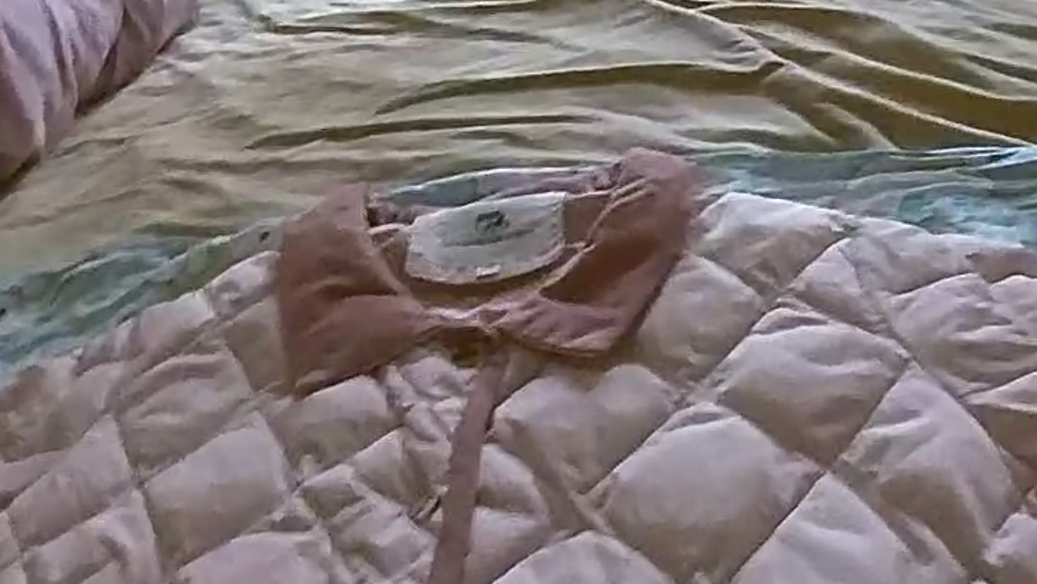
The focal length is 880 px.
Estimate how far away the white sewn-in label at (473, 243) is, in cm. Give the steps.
Physical span ≈ 9.0 cm
Edge pixels: (408, 254), (564, 230)
Span in pixels = sqrt((564 - 408)^2 + (254 - 230)^2) = 158 px
Depth = focal length * physical span / span in pixels = 880 * 9.0 / 158 = 50.1 cm
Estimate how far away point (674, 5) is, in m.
0.778
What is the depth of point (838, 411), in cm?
33.8
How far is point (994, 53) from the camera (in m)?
0.585
